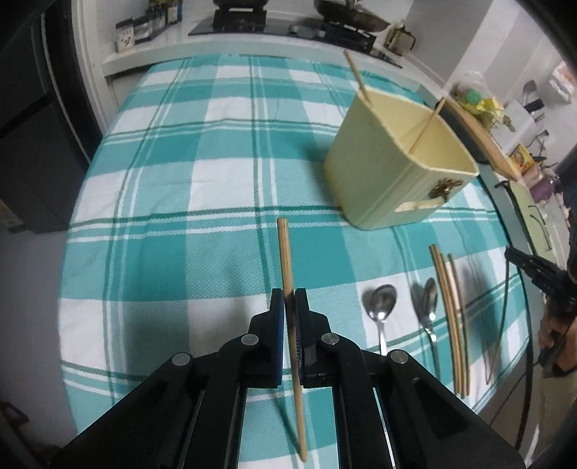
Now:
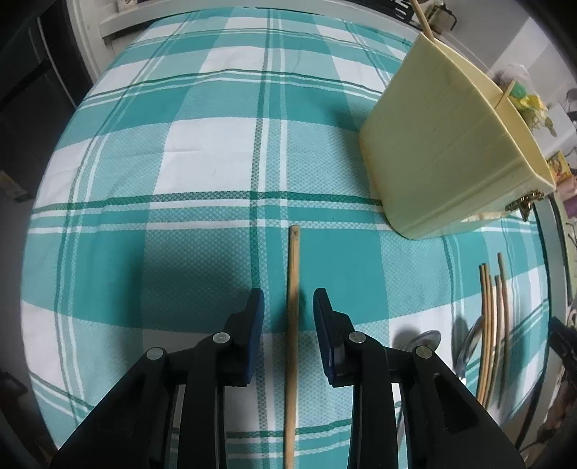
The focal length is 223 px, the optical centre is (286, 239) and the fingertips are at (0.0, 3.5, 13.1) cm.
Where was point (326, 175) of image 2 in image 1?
[303, 193]
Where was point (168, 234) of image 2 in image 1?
[202, 236]
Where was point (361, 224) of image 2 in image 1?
[328, 223]
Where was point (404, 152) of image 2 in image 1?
[350, 174]
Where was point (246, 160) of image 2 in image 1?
[249, 187]
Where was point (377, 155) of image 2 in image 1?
[335, 177]
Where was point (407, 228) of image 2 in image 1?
[360, 222]
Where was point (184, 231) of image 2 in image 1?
[214, 233]
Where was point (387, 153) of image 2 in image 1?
[341, 175]
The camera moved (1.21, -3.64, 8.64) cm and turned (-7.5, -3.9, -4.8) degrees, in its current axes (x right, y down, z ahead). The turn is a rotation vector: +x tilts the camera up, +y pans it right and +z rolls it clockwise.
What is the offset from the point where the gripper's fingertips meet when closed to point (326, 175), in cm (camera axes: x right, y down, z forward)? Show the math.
Same point in image 1: (303, 193)
Lens distortion: too large to triangulate
Depth by eye ≈ 17.6 cm
Right of the camera ≈ 3.3 cm
Down from the camera ≈ -5.2 cm
Offset = (right, down, depth) - fingertips = (3.3, -5.2, 17.6) - (0.0, 3.5, 13.1) = (3.3, -8.7, 4.5) cm
If I closed now, would that point be between the fingertips? no
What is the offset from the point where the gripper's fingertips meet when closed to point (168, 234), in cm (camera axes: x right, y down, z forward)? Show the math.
Same point in image 1: (202, 236)
Lens distortion: too large to triangulate
Depth by eye ≈ 14.1 cm
Right of the camera ≈ -8.3 cm
Down from the camera ≈ -0.3 cm
Offset = (right, down, depth) - fingertips = (-8.3, -0.3, 14.1) - (0.0, 3.5, 13.1) = (-8.3, -3.8, 1.0) cm
If I closed now, would that point be between the fingertips? no
